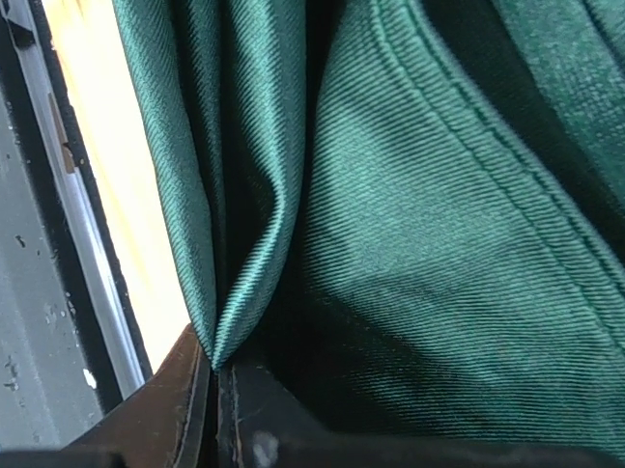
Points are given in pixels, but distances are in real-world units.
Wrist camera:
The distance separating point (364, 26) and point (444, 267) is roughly 40 mm.
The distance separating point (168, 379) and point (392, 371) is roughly 41 mm.
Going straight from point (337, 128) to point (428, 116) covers 18 mm.
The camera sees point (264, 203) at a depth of 113 mm.
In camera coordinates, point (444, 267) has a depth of 102 mm.
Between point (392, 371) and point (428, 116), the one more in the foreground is point (428, 116).
